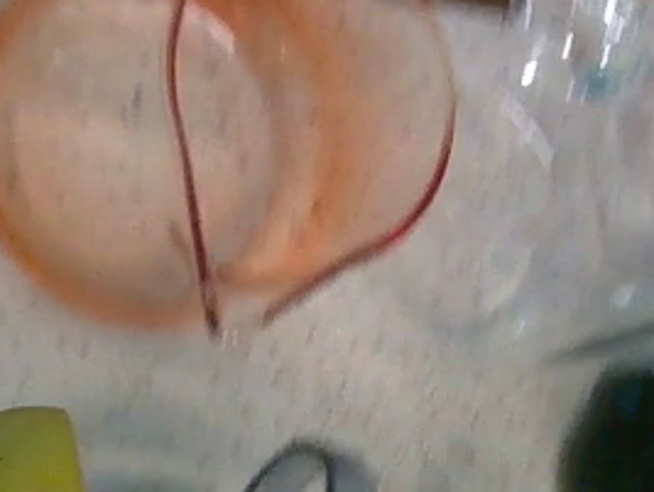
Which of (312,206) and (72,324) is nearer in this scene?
(72,324)

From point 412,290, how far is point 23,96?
0.144 m

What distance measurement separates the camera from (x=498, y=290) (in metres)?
0.352

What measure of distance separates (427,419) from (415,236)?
0.201ft

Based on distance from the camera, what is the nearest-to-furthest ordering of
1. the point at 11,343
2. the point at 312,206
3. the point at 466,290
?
the point at 11,343
the point at 312,206
the point at 466,290

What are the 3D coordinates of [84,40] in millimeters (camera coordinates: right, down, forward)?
(-66, -56, 258)

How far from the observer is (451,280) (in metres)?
0.338

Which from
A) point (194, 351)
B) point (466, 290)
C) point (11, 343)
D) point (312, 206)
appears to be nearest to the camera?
point (11, 343)

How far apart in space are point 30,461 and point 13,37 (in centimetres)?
18.3

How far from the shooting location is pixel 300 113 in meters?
0.301

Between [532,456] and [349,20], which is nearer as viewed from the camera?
[349,20]

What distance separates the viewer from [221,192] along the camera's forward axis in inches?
11.14

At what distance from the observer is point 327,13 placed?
25.9 cm

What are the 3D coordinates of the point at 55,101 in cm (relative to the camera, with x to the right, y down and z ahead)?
(-7.2, -3.8, 25.3)

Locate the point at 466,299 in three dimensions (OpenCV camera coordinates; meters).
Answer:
(0.050, 0.019, 0.342)

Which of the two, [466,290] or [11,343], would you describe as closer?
[11,343]

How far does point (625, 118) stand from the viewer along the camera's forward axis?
0.306m

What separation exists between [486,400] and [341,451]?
0.066 meters

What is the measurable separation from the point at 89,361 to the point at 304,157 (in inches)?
3.55

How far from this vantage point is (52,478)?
92 millimetres

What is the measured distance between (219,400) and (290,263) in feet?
0.148

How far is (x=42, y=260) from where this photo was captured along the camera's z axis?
24.8 cm

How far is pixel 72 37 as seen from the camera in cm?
25.6
